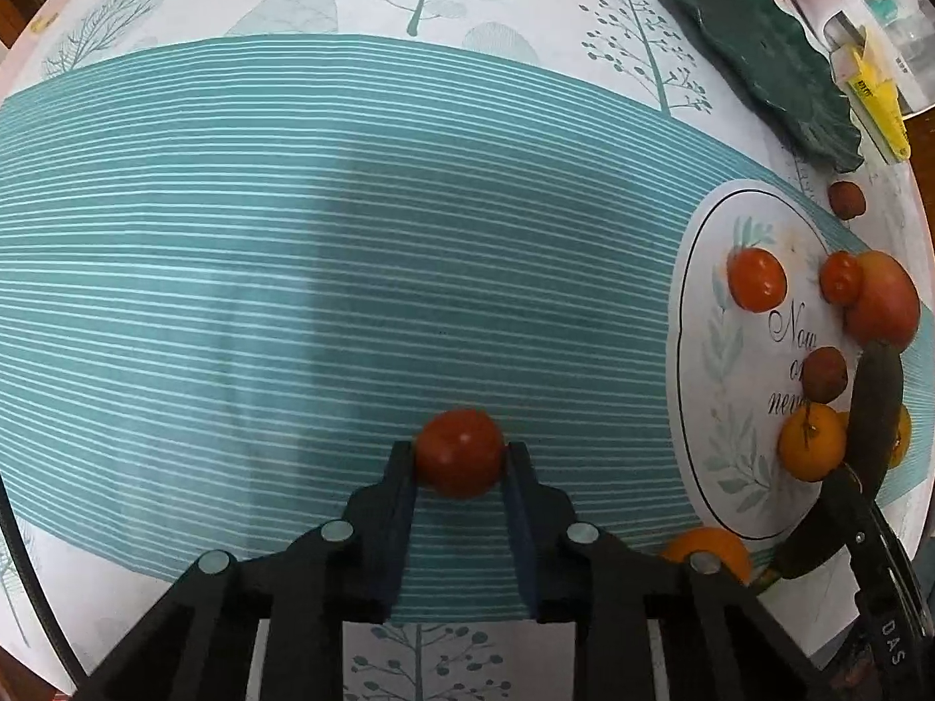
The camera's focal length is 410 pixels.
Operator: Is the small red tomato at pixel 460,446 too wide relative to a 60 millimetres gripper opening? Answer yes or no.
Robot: no
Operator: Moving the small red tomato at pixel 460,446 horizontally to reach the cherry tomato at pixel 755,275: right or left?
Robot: right
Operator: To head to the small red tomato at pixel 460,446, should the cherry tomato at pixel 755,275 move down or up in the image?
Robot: down
